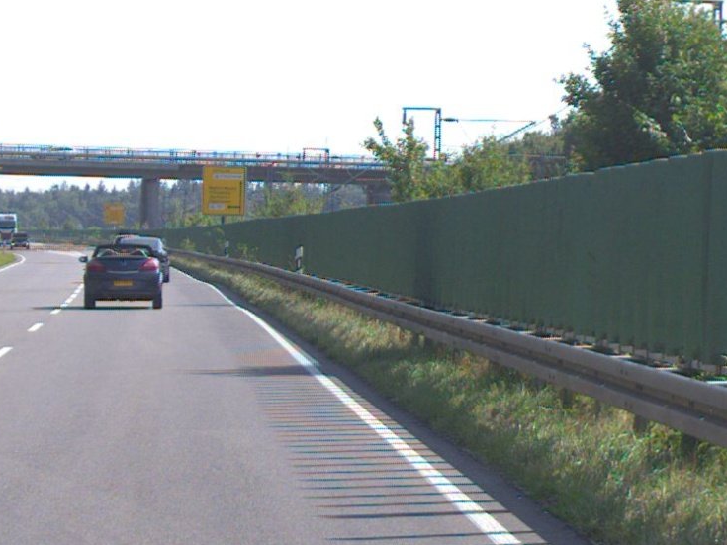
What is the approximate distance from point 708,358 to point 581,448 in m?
1.76

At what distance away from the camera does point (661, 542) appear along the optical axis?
53.3 ft

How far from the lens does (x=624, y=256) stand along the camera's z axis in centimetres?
2442

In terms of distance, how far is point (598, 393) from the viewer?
2609 cm

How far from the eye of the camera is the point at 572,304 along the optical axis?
2767 cm

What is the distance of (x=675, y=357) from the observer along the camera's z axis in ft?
72.1

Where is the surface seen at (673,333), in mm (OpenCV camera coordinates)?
(1972, 387, 21725)

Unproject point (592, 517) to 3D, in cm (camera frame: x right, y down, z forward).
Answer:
(122, 130, 1811)

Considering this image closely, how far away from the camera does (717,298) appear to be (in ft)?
65.1

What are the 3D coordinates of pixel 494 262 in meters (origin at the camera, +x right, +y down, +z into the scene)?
(1.34, -0.10, 34.96)

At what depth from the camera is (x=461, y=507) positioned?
18.7 m

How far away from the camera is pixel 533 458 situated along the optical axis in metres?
22.6

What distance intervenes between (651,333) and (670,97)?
17154 millimetres

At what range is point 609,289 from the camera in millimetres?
25152

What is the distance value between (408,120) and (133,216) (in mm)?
10995

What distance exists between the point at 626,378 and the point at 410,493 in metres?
2.96

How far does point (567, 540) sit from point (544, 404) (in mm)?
10108
